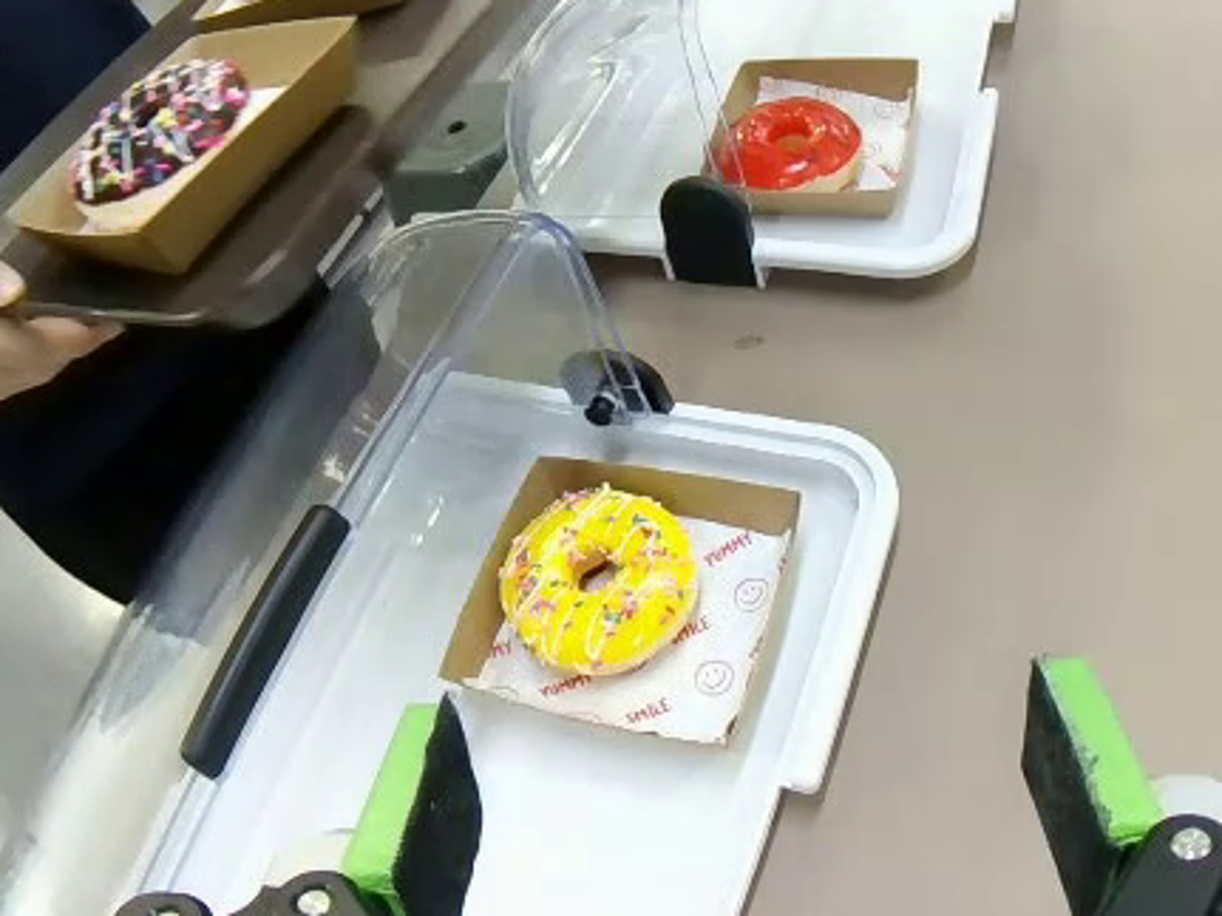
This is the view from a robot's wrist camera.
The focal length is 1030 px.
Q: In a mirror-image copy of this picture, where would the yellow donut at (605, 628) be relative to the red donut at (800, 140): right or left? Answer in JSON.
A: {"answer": "right"}
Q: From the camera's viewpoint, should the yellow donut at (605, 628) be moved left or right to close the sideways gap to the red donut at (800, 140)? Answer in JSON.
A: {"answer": "right"}
